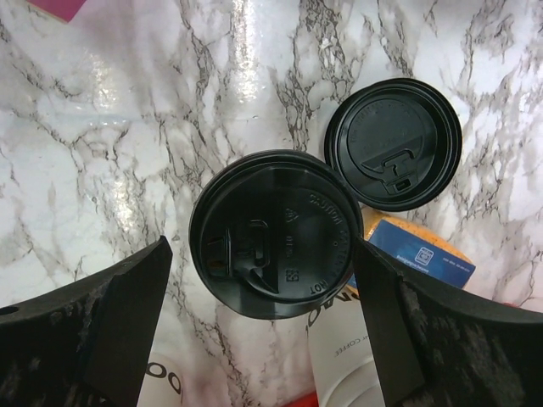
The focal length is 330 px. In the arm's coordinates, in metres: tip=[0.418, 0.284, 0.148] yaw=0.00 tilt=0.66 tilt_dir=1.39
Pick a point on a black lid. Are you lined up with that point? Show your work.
Black lid: pixel (393, 143)
Going straight down, the gripper lands at: (257, 239)
Offset right in the image ≈ 0.108 m
Offset up in the image ≈ 0.040 m
Image right, in the arm's axes = (cos(yaw), sin(yaw)) = (cos(0.00), sin(0.00)) = (1.000, 0.000)
Image up, in the arm's axes = (-sin(yaw), cos(yaw)) = (0.000, 1.000)
Move = offset right × image right + offset up × image up = 0.108 × (1.000, 0.000) + 0.040 × (0.000, 1.000) = (0.108, 0.040) m
Target = tip + move = (0.418, 0.284) + (0.108, 0.040) = (0.526, 0.324) m
Length of the move = √(0.108² + 0.040²) = 0.115 m
Lined up (within 0.02 m)? 0.115 ≥ 0.02, so no
